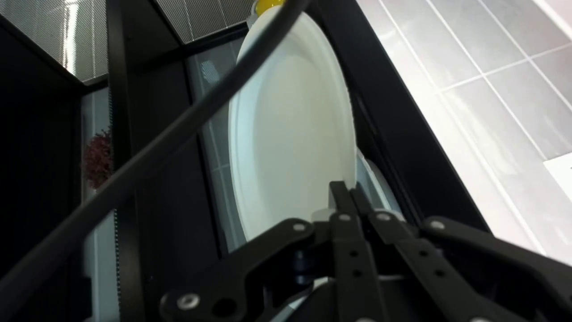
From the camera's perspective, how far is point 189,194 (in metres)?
0.594

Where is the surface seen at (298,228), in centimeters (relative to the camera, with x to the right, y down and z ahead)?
(0.4, 2.3, 11.7)

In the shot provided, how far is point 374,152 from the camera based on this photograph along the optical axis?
1.193 ft

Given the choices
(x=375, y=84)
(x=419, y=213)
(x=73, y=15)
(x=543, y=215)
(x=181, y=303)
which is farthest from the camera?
(x=73, y=15)

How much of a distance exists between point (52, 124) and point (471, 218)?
36.00 inches

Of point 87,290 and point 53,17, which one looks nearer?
point 87,290

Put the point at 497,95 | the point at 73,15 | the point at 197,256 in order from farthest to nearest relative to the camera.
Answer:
the point at 73,15 > the point at 497,95 > the point at 197,256

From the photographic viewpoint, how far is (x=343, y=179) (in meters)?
0.172

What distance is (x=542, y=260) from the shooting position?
0.325 feet

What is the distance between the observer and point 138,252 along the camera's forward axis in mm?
371

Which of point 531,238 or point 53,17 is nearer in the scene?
point 531,238

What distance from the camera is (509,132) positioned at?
66.1cm

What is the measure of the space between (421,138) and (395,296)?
0.263 meters

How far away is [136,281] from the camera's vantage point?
0.357 meters

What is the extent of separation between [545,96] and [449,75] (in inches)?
7.37

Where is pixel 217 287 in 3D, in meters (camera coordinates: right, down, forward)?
(-0.019, 0.034, 0.089)

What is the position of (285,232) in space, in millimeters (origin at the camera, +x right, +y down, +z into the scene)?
(-1, 24, 115)

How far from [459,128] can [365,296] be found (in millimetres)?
704

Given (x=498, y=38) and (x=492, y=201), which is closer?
(x=492, y=201)

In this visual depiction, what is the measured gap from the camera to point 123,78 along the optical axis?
19.41 inches

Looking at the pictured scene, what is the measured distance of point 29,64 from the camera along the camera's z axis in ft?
2.565

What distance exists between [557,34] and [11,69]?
1.213 meters

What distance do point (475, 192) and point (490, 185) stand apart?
3.2 centimetres
